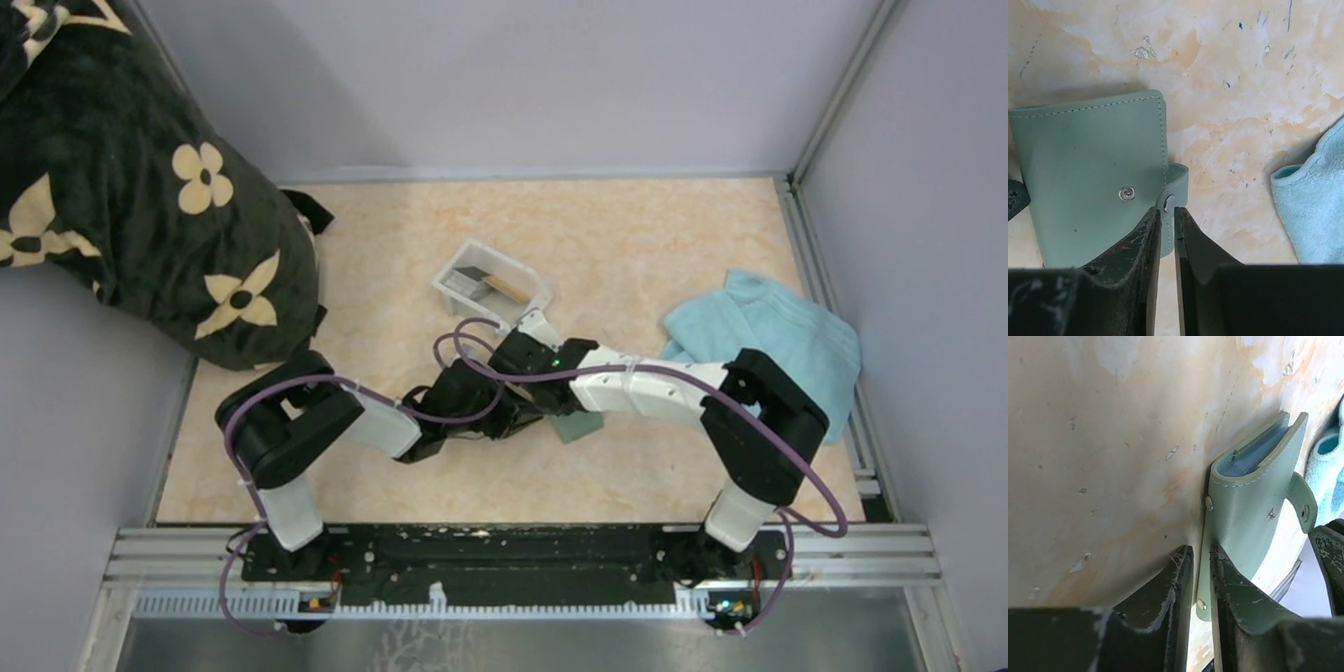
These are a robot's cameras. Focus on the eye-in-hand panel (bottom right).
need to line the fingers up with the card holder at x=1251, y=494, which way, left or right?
right

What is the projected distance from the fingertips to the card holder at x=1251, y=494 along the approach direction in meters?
0.014

